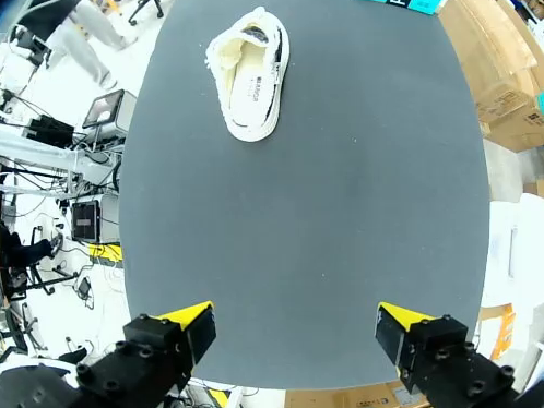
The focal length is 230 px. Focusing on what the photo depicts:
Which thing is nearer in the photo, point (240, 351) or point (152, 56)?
point (240, 351)

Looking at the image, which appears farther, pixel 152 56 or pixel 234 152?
pixel 152 56

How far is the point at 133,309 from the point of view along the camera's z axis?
348 millimetres

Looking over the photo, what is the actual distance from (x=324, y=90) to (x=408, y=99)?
149 millimetres

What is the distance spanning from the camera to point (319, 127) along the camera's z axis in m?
0.331

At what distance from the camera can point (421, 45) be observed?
323mm

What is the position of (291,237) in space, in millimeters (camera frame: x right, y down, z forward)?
(27, 48, 326)

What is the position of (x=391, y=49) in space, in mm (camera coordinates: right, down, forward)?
(223, -309, 328)

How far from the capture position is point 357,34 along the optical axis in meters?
0.337

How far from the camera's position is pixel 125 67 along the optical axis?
4.378 ft

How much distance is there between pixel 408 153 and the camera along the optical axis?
31.4cm

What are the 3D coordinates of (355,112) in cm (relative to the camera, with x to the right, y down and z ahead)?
(12.9, -14.7, 32.7)

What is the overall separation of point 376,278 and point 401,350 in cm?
27.4

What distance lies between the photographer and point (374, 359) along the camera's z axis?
0.296 meters

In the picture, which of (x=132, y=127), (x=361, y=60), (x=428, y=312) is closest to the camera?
(x=428, y=312)

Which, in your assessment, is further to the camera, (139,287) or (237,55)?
(139,287)

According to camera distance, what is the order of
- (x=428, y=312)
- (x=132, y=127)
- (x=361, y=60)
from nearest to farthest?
(x=428, y=312)
(x=361, y=60)
(x=132, y=127)

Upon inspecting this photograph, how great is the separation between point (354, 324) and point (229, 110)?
375 mm

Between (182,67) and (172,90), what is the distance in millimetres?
55

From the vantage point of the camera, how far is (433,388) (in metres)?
0.038

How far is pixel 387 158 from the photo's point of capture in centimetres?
31.7

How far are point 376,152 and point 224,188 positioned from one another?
23.7 centimetres

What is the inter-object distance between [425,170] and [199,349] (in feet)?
1.244
